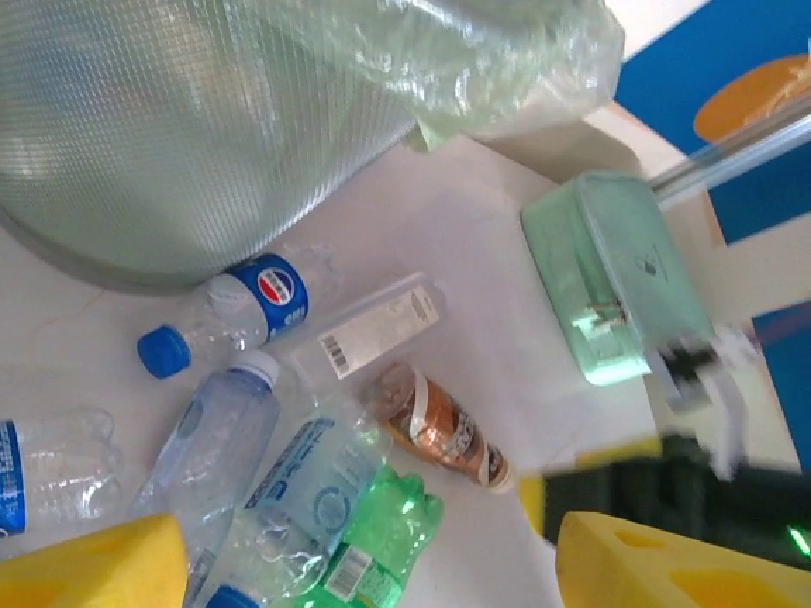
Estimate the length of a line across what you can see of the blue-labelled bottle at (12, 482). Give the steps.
True size ≈ 5.2 cm
Edge pixels: (4, 422), (20, 533)
Size in pixels = sqrt((20 - 4)^2 + (533 - 422)^2) = 112 px
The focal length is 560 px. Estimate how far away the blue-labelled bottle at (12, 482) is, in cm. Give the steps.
Distance = focal length * true size / size in pixels = 560 * 5.2 / 112 = 26.0 cm
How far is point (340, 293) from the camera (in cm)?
42.7
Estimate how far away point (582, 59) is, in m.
0.225
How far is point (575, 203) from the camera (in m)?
0.646
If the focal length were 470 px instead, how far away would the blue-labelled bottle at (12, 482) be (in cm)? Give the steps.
Distance = focal length * true size / size in pixels = 470 * 5.2 / 112 = 21.8 cm
